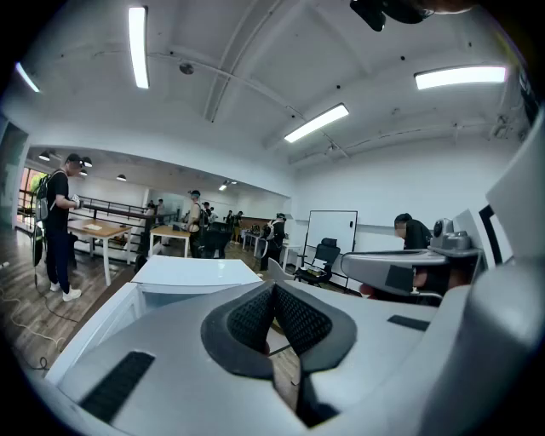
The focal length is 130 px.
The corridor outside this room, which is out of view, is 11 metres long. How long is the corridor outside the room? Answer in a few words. 11 metres long
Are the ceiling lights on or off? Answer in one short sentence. The ceiling lights are on.
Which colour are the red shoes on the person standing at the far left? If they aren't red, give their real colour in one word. White
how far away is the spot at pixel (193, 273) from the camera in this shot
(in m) 0.41 meters
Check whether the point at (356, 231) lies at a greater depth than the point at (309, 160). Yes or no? no
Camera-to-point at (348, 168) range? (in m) 2.74 meters
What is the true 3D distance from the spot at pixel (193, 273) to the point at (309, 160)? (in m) 3.81 meters
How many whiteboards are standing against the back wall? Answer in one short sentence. There is one whiteboard.
